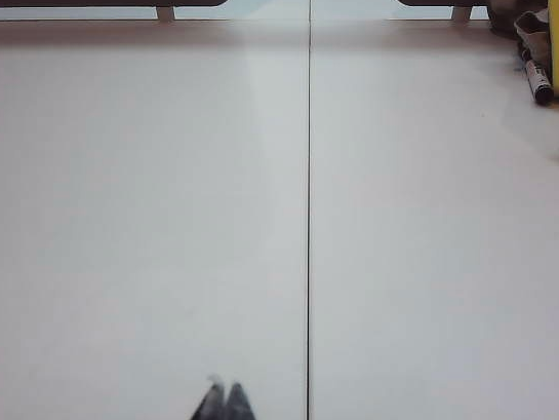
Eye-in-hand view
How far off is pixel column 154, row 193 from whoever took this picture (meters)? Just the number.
0.336

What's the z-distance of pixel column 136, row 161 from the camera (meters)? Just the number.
0.370

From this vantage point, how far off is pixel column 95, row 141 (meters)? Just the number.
0.395

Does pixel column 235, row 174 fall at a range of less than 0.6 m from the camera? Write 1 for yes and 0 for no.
1

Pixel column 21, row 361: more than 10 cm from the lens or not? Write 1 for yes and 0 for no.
1

